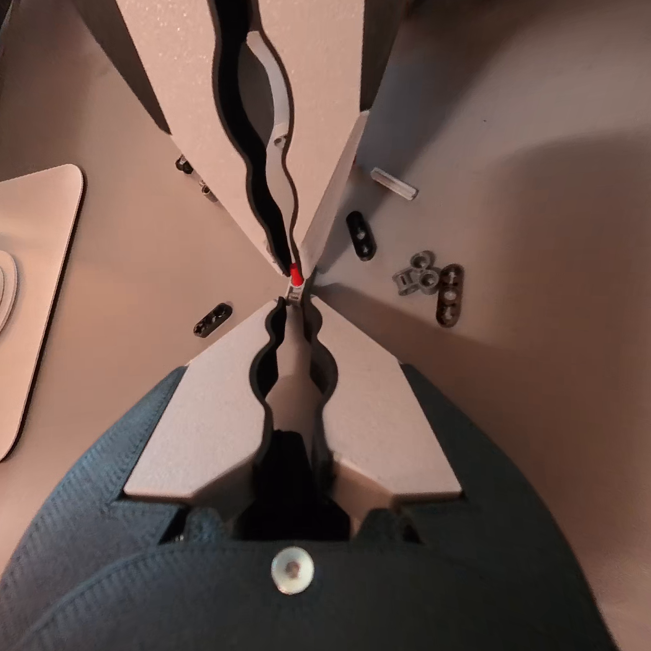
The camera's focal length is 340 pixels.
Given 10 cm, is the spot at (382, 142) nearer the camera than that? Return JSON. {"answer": false}
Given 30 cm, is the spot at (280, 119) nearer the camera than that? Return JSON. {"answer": true}
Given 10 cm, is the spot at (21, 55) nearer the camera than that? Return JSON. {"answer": false}
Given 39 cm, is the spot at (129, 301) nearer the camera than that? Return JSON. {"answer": true}
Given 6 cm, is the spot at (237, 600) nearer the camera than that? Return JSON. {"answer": true}
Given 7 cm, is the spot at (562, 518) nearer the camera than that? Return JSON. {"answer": false}
